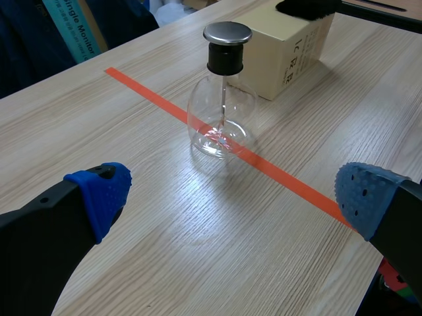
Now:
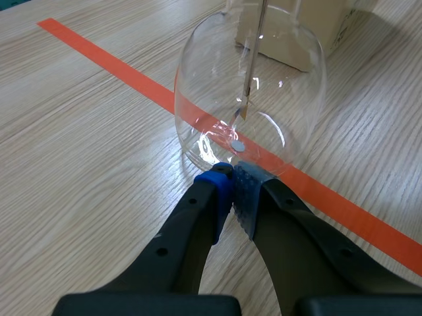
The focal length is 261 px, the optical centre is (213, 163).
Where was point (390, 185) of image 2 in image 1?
[303, 161]
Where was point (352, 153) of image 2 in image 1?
[285, 144]
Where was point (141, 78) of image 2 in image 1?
[168, 103]
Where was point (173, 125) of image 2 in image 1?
[187, 130]
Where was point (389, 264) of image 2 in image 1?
[292, 195]
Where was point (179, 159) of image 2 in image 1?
[189, 147]
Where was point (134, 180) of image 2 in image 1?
[165, 157]
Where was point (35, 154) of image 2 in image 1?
[113, 144]
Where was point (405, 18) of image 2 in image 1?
[340, 63]
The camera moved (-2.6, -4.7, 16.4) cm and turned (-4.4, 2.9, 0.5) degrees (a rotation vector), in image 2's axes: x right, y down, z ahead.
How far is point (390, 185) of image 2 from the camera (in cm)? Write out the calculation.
In image 1: (303, 161)
Lens distortion: small
With the camera's turn undone = (303, 161) rotated by (4.4, -2.9, -0.5) degrees = (289, 140)
Disparity in x = 289 - 390 = -101 px
Pixels from centre = 289 - 213 = 76 px
Depth = (focal length * move right - pixels from centre * move ahead) / disparity = (261 * (-2.6) - 76 * 16.4) / (-101) = (-678.6 - 1246.4) / (-101) = -1925 / (-101) = 19.1 cm
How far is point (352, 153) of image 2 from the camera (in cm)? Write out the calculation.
In image 1: (285, 144)
Lens distortion: small
With the camera's turn undone = (285, 144) rotated by (4.4, -2.9, -0.5) degrees = (271, 123)
Disparity in x = 271 - 352 = -81 px
Pixels from centre = 271 - 213 = 58 px
Depth = (focal length * move right - pixels from centre * move ahead) / disparity = (261 * (-2.6) - 58 * 16.4) / (-81) = (-678.6 - 951.2) / (-81) = -1629.8 / (-81) = 20.1 cm
